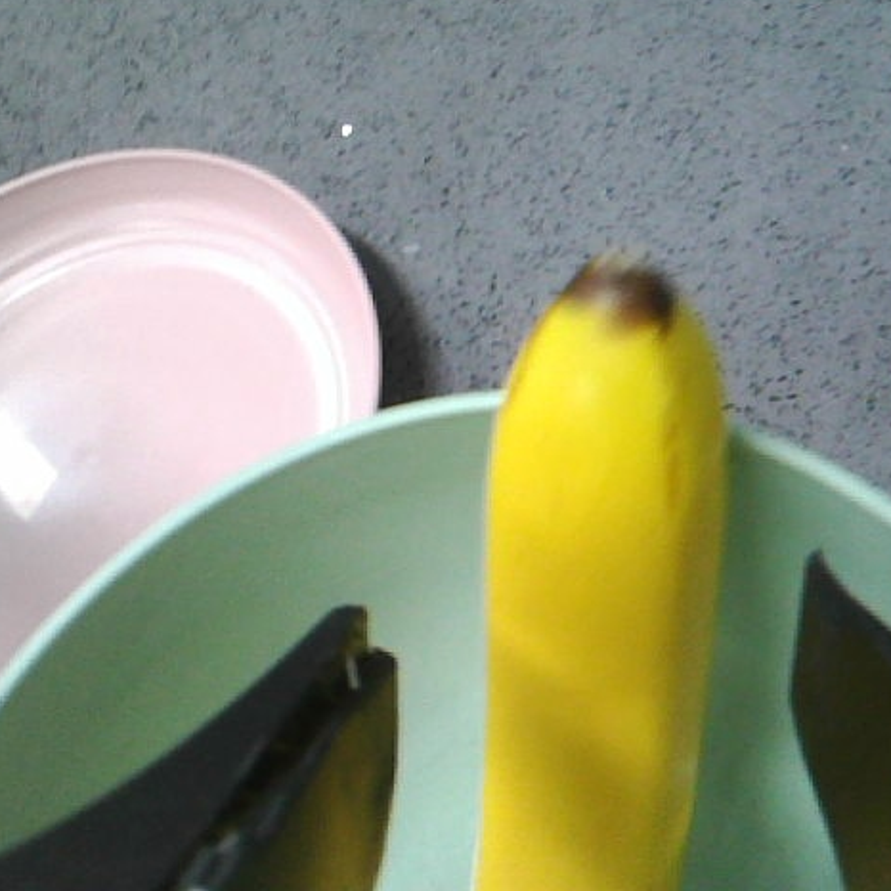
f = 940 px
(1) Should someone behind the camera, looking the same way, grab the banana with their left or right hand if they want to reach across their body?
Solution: left
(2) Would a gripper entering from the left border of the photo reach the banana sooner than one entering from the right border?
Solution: no
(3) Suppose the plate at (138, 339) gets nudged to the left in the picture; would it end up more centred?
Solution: no
